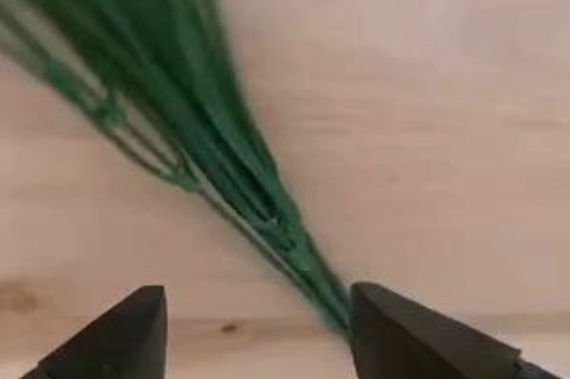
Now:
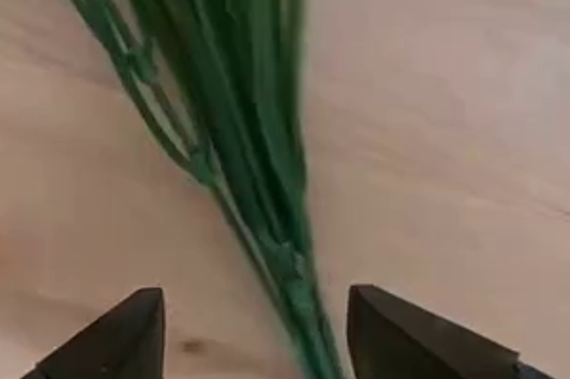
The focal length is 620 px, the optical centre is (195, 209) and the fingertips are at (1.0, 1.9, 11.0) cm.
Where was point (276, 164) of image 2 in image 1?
[246, 158]
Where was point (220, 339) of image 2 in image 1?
[250, 316]
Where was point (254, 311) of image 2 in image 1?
[270, 285]
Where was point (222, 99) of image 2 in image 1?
[184, 121]
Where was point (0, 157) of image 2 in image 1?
[30, 219]
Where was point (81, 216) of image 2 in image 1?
[106, 248]
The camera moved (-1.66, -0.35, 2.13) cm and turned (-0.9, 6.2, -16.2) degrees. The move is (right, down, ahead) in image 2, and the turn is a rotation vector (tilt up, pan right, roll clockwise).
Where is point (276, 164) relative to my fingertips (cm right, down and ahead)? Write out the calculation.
Same point in image 1: (246, 158)
Lens distortion: small
Without the rotation = (246, 158) rotated by (0.9, -6.2, 16.2) degrees = (193, 155)
Disparity in x = 193 - 276 = -83 px
Pixels from centre = 193 - 195 = -2 px
Depth = (focal length · move right - pixels from centre · move ahead) / disparity = (620 · (-1.66) - (-2) · 2.13) / (-83) = (-1029.2 - (-4.26)) / (-83) = -1024.94 / (-83) = 12.3 cm
Right of the camera = (x - centre x) · depth / focal length = (276 - 195) · 12.3 / 620 = 1.6 cm
Down from the camera = (y - centre y) · depth / focal length = (164 - 209) · 12.3 / 620 = -0.9 cm
From the fingertips = (right, down, depth) - fingertips = (1.6, -0.9, 12.3) - (1.0, 1.9, 11.0) = (0.6, -2.8, 1.3) cm
If I closed now, would that point be between the fingertips? no
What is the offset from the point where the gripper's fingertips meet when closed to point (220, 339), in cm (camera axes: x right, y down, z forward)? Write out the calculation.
Same point in image 1: (250, 316)
Lens distortion: small
Without the rotation = (250, 316) rotated by (0.9, -6.2, 16.2) degrees = (153, 308)
Disparity in x = 153 - 220 = -67 px
Pixels from centre = 153 - 195 = -42 px
Depth = (focal length · move right - pixels from centre · move ahead) / disparity = (620 · (-1.66) - (-42) · 2.13) / (-67) = (-1029.2 - (-89.46)) / (-67) = -939.74 / (-67) = 14.0 cm
Right of the camera = (x - centre x) · depth / focal length = (220 - 195) · 14.0 / 620 = 0.6 cm
Down from the camera = (y - centre y) · depth / focal length = (339 - 209) · 14.0 / 620 = 2.9 cm
From the fingertips = (right, down, depth) - fingertips = (0.6, 2.9, 14.0) - (1.0, 1.9, 11.0) = (-0.4, 1.0, 3.0) cm
If I closed now, would that point be between the fingertips? no
